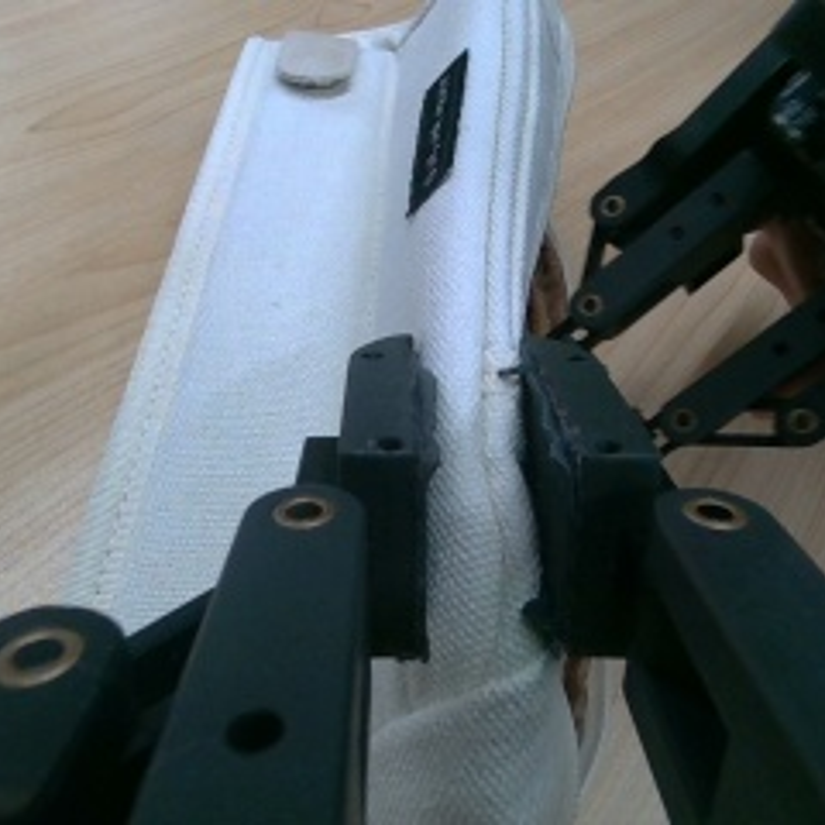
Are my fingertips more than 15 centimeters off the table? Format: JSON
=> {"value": false}
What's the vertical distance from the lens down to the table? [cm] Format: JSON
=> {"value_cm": 17.2}
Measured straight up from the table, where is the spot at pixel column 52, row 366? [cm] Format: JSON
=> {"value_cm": 0.0}
